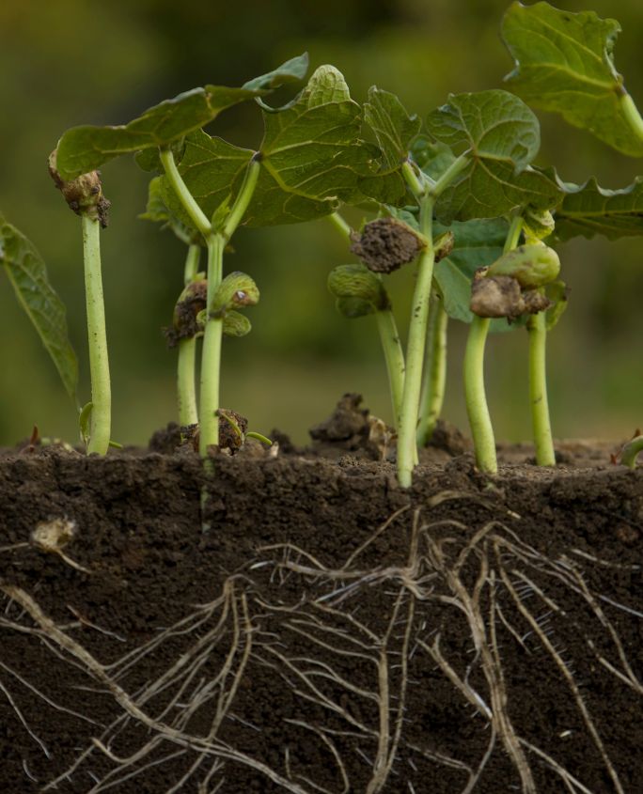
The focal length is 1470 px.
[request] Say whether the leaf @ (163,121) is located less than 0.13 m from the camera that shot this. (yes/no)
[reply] no
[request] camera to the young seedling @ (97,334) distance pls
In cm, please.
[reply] 33.4
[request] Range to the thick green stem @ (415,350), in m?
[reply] 0.317
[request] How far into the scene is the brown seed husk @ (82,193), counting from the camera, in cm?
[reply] 33.2
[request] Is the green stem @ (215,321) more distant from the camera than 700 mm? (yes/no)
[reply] no
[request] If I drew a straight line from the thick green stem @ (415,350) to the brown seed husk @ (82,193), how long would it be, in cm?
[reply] 8.4
